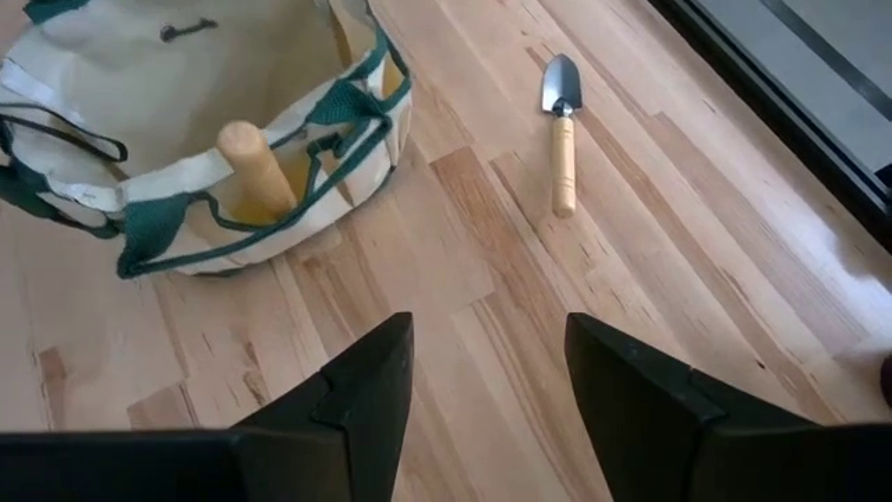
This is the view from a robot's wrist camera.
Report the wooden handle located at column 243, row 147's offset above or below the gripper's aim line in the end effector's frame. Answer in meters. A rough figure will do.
up: 0.03
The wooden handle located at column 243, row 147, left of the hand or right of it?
left
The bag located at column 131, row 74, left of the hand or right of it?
left
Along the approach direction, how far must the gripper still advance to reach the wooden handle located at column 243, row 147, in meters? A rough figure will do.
0.08
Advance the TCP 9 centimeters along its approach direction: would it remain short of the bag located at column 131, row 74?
yes
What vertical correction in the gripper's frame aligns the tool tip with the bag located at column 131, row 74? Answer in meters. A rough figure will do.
up: 0.06
